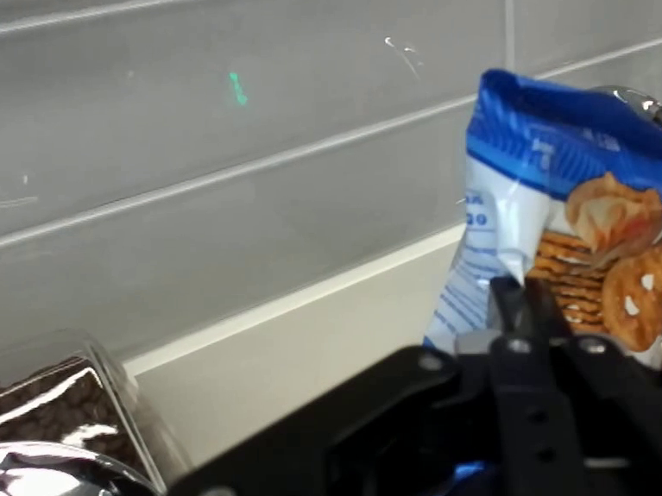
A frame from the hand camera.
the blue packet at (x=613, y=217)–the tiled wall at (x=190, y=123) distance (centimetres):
29
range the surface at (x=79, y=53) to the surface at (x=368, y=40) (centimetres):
17
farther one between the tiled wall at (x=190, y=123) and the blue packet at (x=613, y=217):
tiled wall
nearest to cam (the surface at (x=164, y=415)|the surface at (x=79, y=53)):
surface at (x=79, y=53)
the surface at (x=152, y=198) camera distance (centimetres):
40
